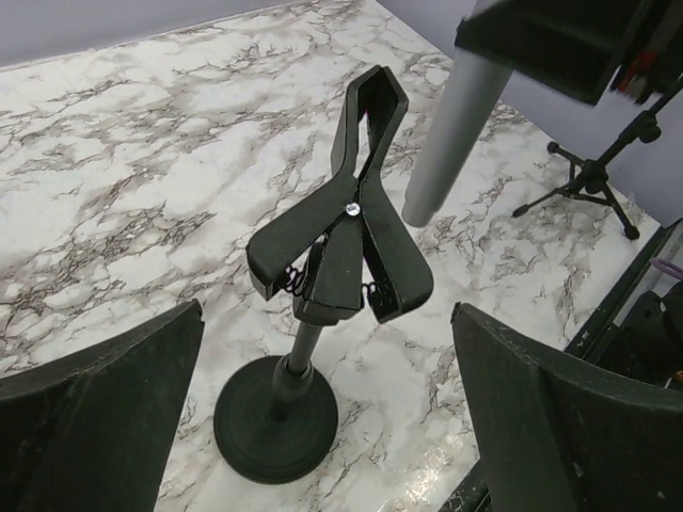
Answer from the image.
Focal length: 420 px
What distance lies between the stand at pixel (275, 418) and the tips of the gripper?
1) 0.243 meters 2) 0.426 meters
1
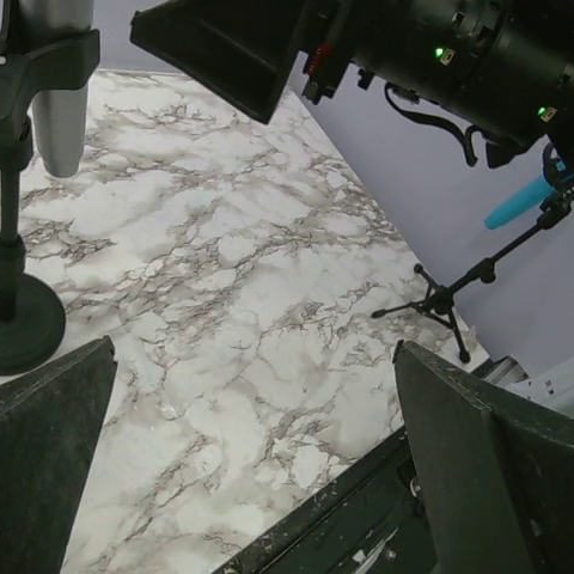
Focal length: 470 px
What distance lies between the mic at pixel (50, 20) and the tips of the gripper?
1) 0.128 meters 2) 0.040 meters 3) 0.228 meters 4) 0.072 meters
3
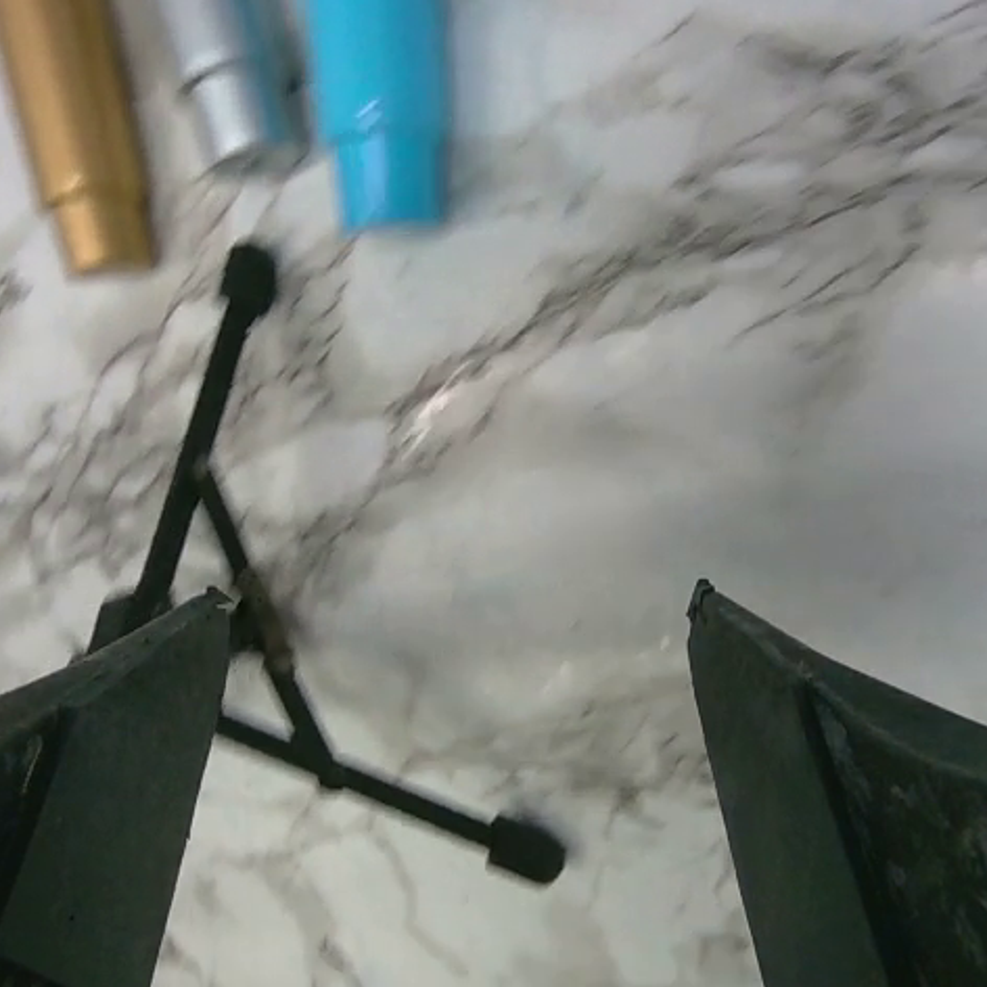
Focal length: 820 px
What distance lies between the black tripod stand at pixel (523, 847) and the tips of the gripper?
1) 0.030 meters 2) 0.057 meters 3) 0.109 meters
3
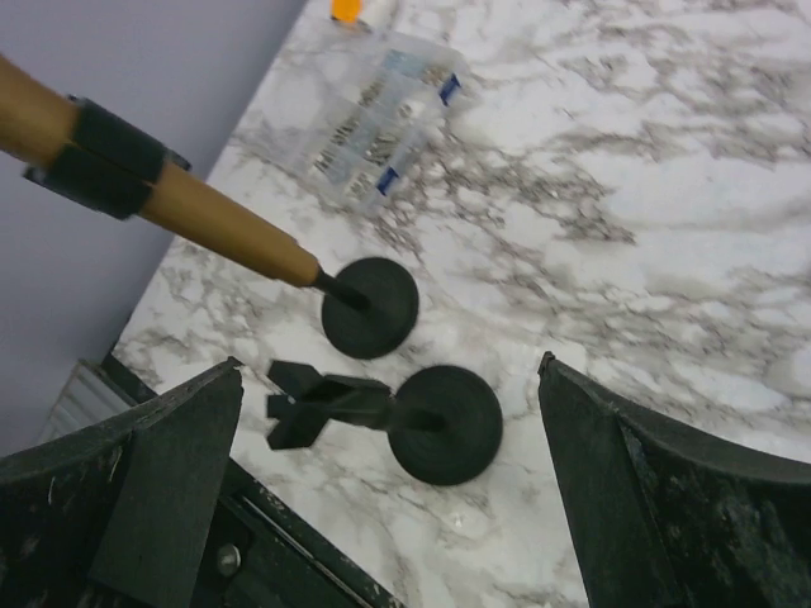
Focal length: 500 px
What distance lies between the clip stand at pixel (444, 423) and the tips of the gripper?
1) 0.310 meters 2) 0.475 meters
1
